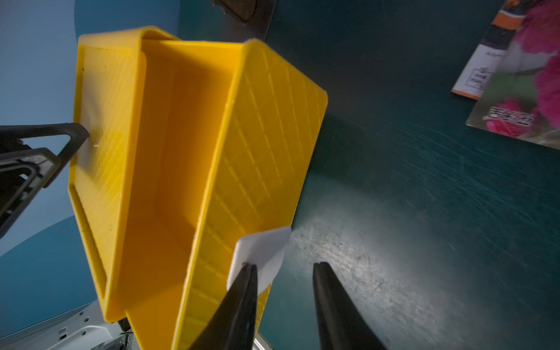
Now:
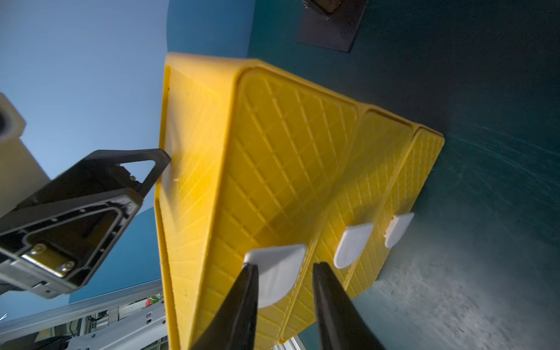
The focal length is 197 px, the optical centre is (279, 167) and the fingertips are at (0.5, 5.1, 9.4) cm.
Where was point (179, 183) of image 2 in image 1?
[100, 156]
